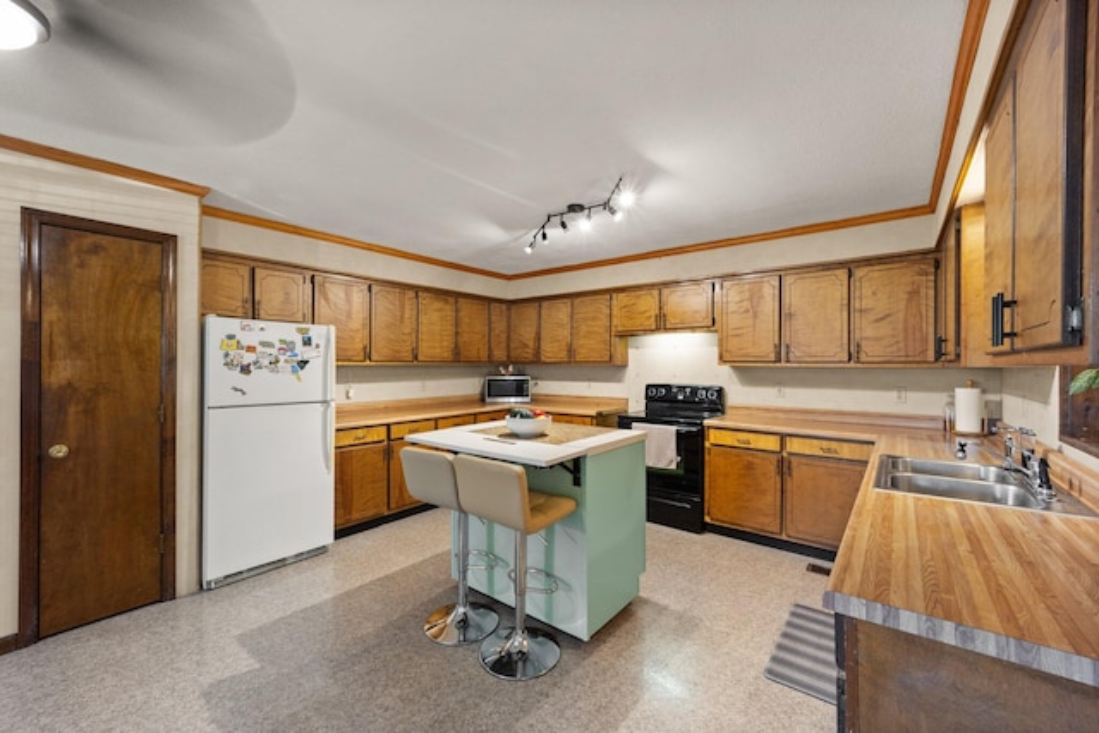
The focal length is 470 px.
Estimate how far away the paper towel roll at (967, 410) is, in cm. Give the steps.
Edge pixels: (968, 386), (969, 435)
Real span ≈ 30.9 cm
Span in the image = √((969 - 968)² + (435 - 386)²) = 49 px
Distance = focal length × real span / span in the image = 470 × 30.9 / 49 = 296.4 cm
